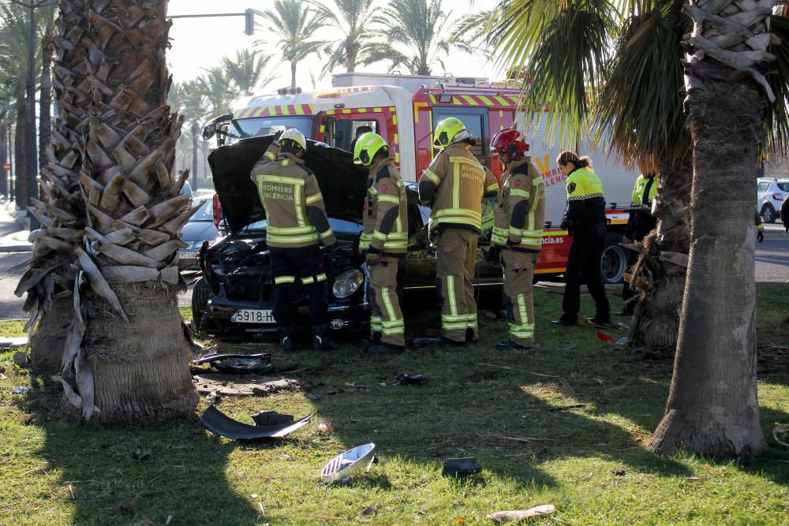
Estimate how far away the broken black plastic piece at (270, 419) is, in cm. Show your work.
Edges: (252, 419), (293, 416)
True size ≈ 26.2 cm
Apparent size = sqrt((293 - 252)^2 + (419 - 416)^2) = 41 px
Focal length ≈ 820 px
Depth = focal length * true size / apparent size = 820 * 26.2 / 41 = 524.0 cm
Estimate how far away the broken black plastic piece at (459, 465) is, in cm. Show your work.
Edges: (442, 469), (481, 467)
True size ≈ 20.4 cm
Apparent size = sqrt((481 - 442)^2 + (469 - 467)^2) = 39 px
Depth = focal length * true size / apparent size = 820 * 20.4 / 39 = 428.9 cm
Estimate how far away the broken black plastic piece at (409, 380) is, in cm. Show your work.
Edges: (395, 379), (428, 379)
True size ≈ 26.0 cm
Apparent size = 428 - 395 = 33 px
Depth = focal length * true size / apparent size = 820 * 26.0 / 33 = 646.1 cm
